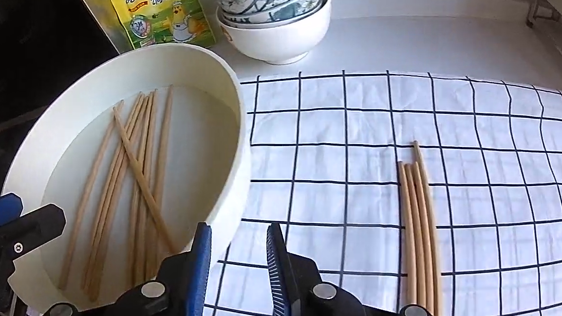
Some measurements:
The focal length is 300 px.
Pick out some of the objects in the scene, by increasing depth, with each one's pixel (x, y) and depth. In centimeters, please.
wooden chopstick: [410, 261]; 19.3 cm
wooden chopstick: [423, 235]; 19.8 cm
wooden chopstick: [95, 280]; 23.2 cm
wooden chopstick: [162, 229]; 23.6 cm
wooden chopstick: [139, 243]; 24.1 cm
wooden chopstick: [147, 232]; 24.5 cm
wooden chopstick: [100, 219]; 26.5 cm
wooden chopstick: [136, 197]; 26.6 cm
wooden chopstick: [159, 177]; 27.3 cm

